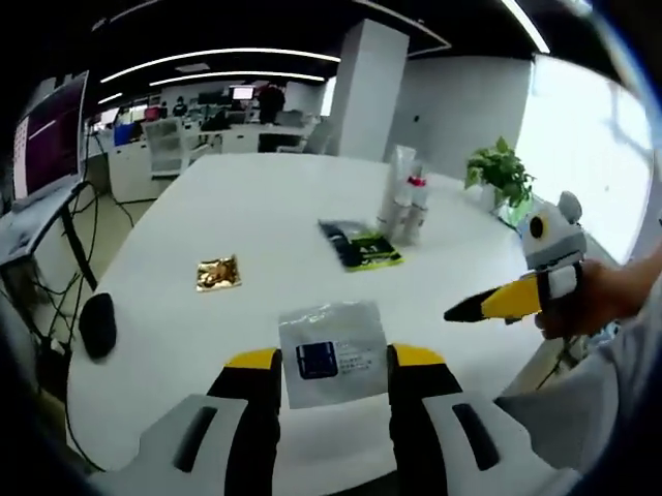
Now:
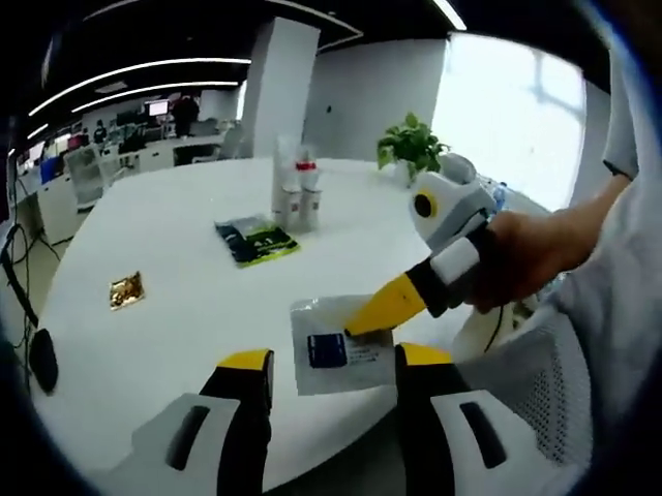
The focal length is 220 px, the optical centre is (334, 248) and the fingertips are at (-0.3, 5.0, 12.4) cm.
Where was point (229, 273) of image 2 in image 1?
[334, 275]
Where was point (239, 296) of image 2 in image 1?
[346, 300]
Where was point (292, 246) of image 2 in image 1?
[396, 258]
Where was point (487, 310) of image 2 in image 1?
[552, 337]
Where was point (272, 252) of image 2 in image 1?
[378, 261]
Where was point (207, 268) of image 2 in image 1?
[311, 265]
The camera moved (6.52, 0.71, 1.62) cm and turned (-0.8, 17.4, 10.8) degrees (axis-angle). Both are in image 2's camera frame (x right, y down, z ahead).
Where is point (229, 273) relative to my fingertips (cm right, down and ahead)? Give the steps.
In image 1: (334, 275)
Lens distortion: too large to triangulate
Depth: about 29.0 cm
Right of the camera: about -15.3 cm
Down from the camera: about 3.6 cm
Offset = (right, down, depth) - fingertips = (-15.3, 3.6, 29.0) - (-0.3, 5.0, 12.4) = (-15.0, -1.4, 16.6) cm
Between the fingers? no
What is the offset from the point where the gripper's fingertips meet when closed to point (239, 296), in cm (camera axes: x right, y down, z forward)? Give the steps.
In image 1: (346, 300)
Lens distortion: too large to triangulate
Depth: about 25.9 cm
Right of the camera: about -12.3 cm
Down from the camera: about 6.2 cm
Offset = (right, down, depth) - fingertips = (-12.3, 6.2, 25.9) - (-0.3, 5.0, 12.4) = (-12.0, 1.2, 13.5) cm
Between the fingers? no
